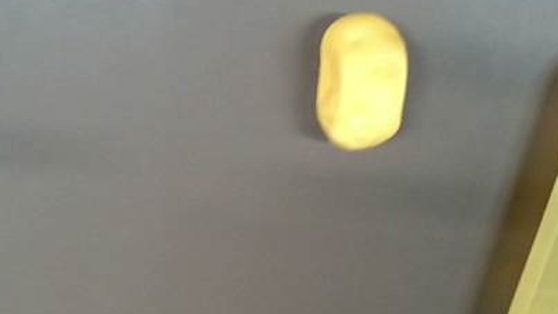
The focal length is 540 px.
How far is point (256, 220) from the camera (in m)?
0.44
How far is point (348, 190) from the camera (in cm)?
43.0
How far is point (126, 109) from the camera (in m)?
0.42
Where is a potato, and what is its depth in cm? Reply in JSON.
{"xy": [363, 56], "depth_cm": 36.4}
